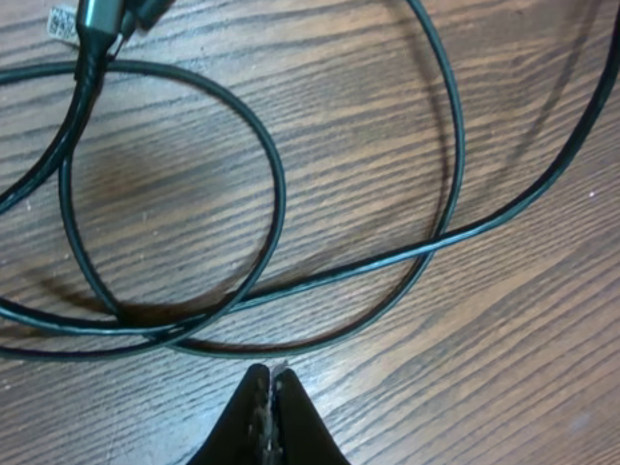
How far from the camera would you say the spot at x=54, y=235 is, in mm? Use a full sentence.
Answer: The camera sees the spot at x=54, y=235 at a depth of 133 mm.
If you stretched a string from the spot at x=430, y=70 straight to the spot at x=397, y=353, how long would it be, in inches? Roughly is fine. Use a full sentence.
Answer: distance from the spot at x=430, y=70 to the spot at x=397, y=353 is roughly 5 in
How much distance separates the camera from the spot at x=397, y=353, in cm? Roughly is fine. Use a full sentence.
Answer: The depth of the spot at x=397, y=353 is 19 cm.
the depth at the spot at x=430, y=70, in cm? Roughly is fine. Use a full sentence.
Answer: The camera sees the spot at x=430, y=70 at a depth of 17 cm.
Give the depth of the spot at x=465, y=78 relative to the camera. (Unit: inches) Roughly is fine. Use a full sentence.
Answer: The spot at x=465, y=78 sits 7 in from the camera.
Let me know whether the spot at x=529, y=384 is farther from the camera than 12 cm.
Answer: yes
